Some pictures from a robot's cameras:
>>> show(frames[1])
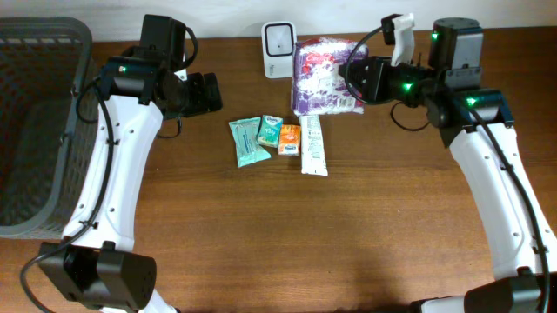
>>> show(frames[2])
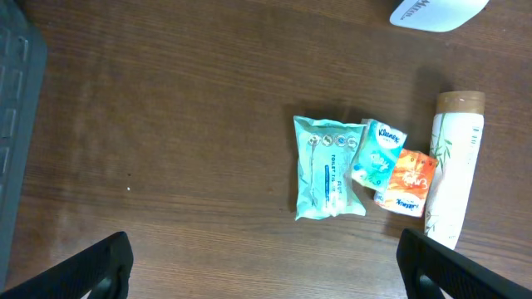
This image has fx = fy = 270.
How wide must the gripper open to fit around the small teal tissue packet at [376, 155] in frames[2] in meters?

Around 0.048 meters across.

